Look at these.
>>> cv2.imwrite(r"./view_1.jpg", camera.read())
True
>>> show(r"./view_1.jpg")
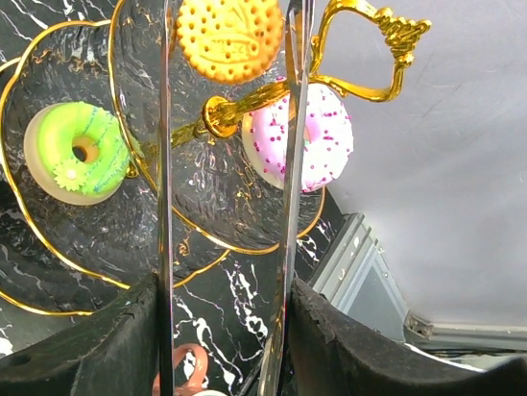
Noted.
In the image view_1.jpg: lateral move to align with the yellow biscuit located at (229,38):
Right: 0.2 cm.
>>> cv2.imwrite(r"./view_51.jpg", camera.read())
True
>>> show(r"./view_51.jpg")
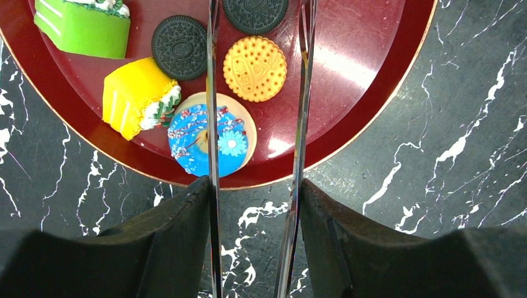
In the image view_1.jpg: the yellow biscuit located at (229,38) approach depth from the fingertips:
6.5 cm.
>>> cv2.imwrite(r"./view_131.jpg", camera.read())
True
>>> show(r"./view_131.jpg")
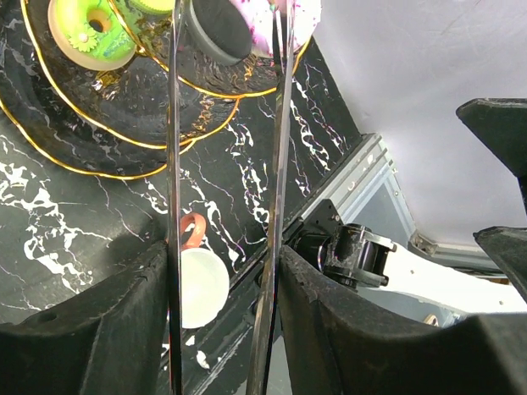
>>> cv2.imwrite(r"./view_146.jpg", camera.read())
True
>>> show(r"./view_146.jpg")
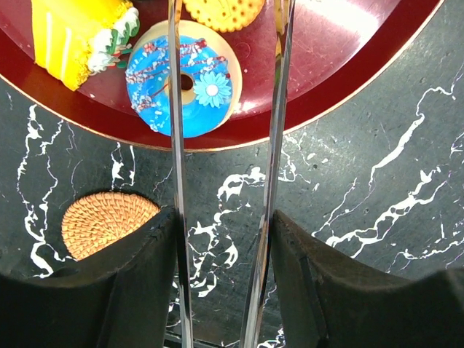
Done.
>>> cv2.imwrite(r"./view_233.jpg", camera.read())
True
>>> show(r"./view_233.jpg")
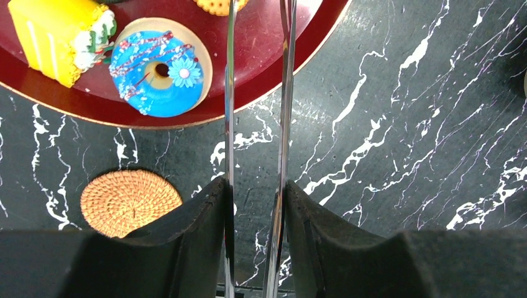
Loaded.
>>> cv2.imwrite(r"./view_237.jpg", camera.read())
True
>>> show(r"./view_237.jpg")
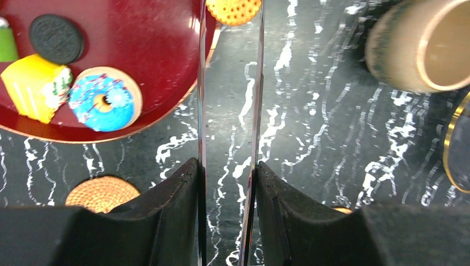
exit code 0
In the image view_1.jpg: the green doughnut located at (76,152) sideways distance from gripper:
Left: 9.4 cm.
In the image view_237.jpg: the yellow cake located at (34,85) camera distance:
21.6 cm.
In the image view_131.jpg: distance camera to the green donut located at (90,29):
27.1 cm.
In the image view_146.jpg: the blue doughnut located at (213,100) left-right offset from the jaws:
Left: 0.6 cm.
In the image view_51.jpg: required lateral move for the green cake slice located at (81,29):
Left.
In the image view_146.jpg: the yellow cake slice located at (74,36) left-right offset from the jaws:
Left: 7.5 cm.
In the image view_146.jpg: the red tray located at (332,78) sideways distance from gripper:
Right: 6.8 cm.
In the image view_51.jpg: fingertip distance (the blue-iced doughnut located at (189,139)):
7.7 cm.
